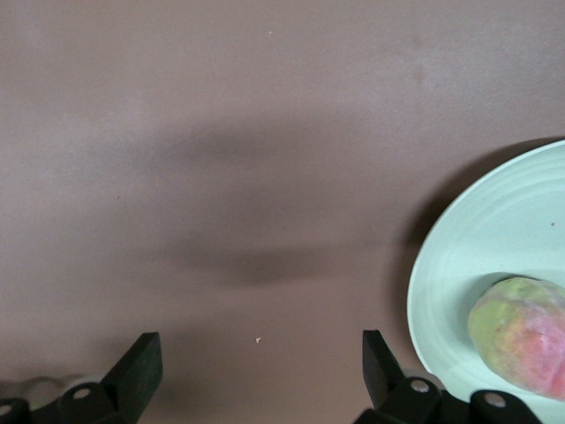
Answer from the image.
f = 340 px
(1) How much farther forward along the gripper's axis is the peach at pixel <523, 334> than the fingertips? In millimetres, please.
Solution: 45 millimetres
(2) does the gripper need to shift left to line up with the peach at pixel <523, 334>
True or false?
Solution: false
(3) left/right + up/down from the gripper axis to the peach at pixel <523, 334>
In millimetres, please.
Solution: right 161 millimetres / down 22 millimetres
